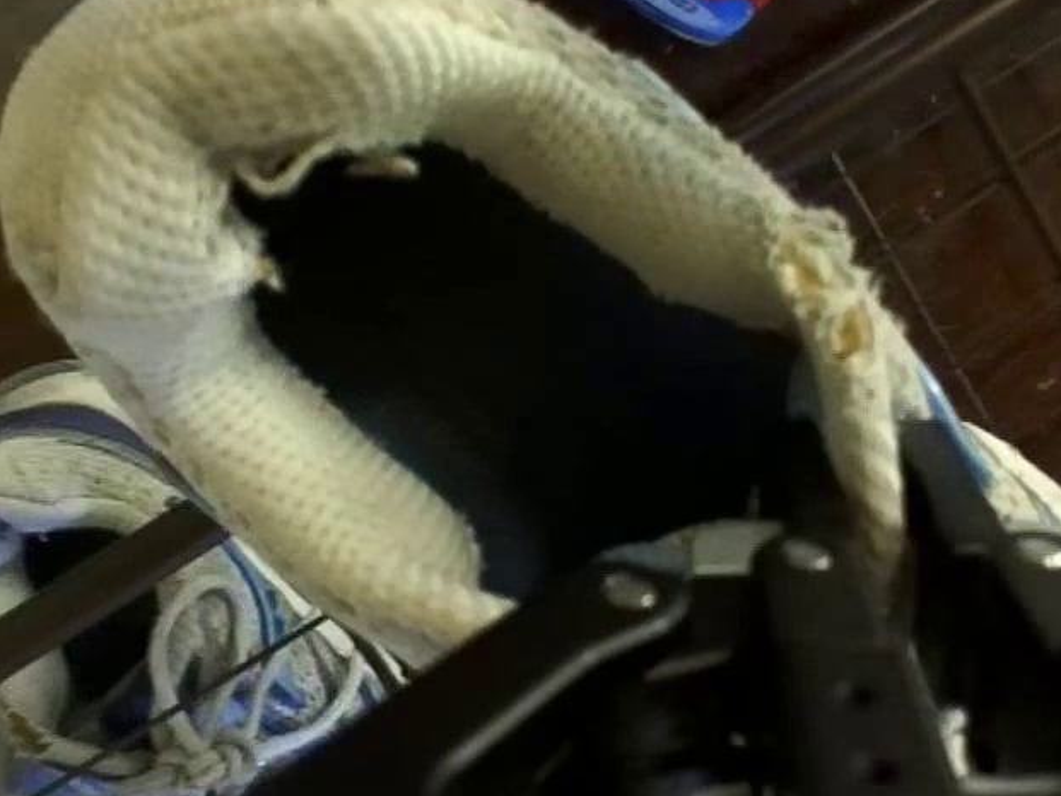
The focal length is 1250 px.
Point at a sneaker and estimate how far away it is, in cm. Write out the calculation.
Pixel: (441, 291)
Endpoints: (270, 561), (645, 69)
Size in the image = √((645 - 270)² + (561 - 69)²) = 619 px
Actual size ≈ 7.4 cm
Depth = focal length × actual size / size in the image = 1250 × 7.4 / 619 = 14.9 cm
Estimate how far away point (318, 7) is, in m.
0.127
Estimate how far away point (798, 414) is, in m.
0.165
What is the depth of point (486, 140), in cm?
14.3
